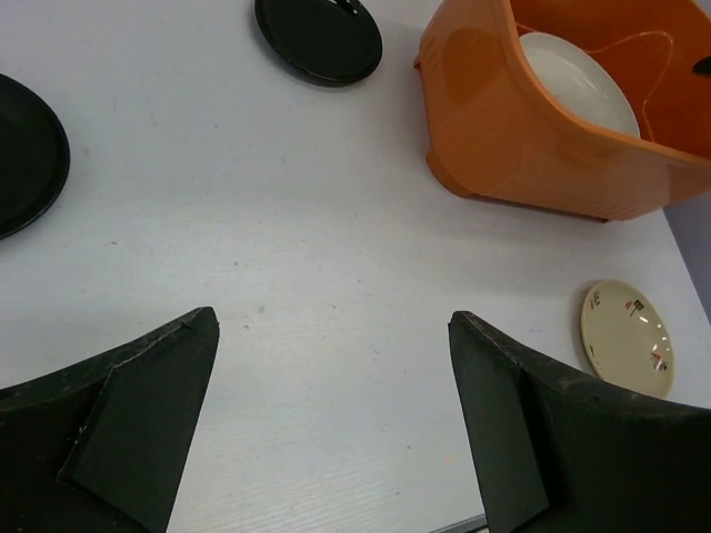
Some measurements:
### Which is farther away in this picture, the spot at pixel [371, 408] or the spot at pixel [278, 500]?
spot at pixel [371, 408]

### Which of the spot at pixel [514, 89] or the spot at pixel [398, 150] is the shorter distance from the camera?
spot at pixel [514, 89]

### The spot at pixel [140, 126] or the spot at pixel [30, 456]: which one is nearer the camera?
spot at pixel [30, 456]

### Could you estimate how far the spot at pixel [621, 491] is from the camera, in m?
0.059

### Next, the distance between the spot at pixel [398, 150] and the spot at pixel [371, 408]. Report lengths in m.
0.278

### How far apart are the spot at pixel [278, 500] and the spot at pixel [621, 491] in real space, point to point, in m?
0.314

